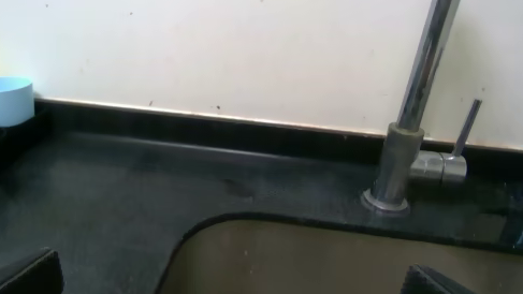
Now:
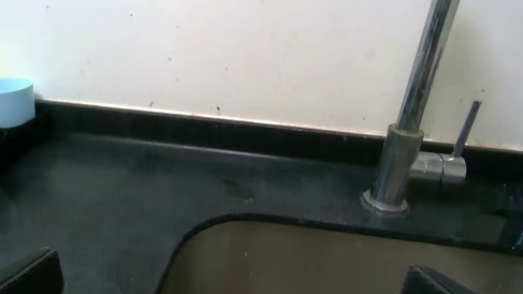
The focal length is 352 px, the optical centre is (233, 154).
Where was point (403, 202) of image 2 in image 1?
[403, 201]
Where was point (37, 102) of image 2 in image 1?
[36, 101]
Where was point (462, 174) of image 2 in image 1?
[462, 173]
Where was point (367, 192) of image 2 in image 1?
[368, 191]
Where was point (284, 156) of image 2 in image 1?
[284, 155]
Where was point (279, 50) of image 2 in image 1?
[279, 49]
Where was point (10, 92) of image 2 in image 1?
[9, 91]
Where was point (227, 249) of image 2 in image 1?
[226, 248]
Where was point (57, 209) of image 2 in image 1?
[56, 208]
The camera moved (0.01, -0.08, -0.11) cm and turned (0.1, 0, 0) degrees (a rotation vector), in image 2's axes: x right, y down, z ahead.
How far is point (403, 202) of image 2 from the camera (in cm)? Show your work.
Same point in image 1: (403, 201)
Lens distortion: small
Corrected for the turn = (403, 201) rotated by (-0.1, 0, 0) degrees = (403, 202)
Parallax in x = 403 - 403 = 0 px, too small to triangulate
Depth by eye ≈ 40.0 cm
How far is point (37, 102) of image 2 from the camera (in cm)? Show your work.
Same point in image 1: (36, 101)
Lens distortion: small
Corrected for the turn = (36, 101) rotated by (-0.1, 0, 0) degrees = (36, 102)
Parallax in x = 36 - 37 = -1 px, too small to triangulate
Depth by eye ≈ 51.6 cm
